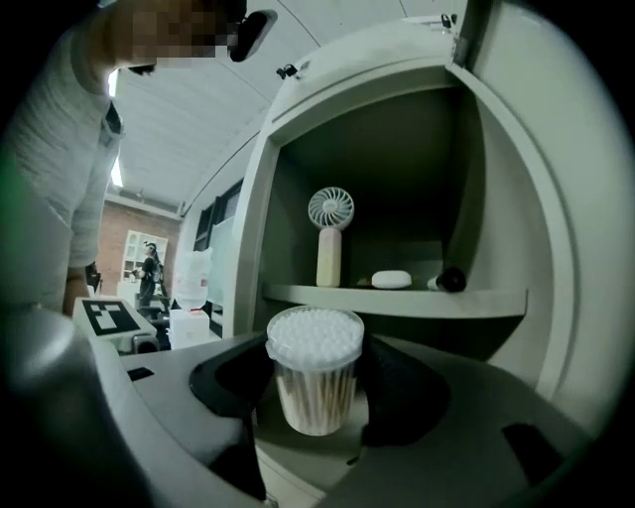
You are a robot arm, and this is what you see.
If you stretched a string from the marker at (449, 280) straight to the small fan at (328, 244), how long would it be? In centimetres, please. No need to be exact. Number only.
13
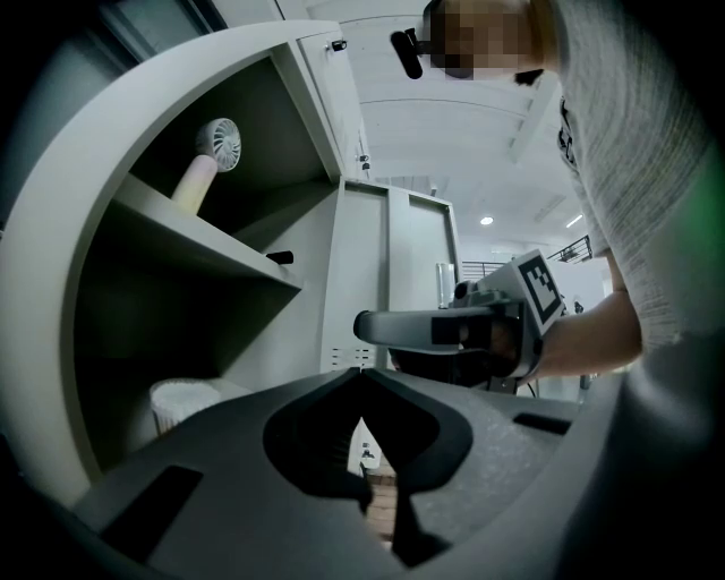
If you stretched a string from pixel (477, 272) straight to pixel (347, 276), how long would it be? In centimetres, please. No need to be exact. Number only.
480
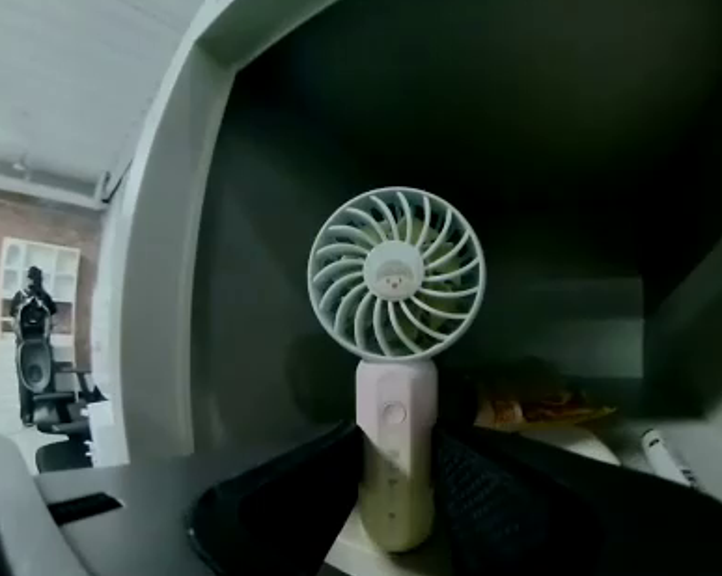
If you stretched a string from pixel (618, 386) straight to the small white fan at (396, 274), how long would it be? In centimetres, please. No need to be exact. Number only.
38
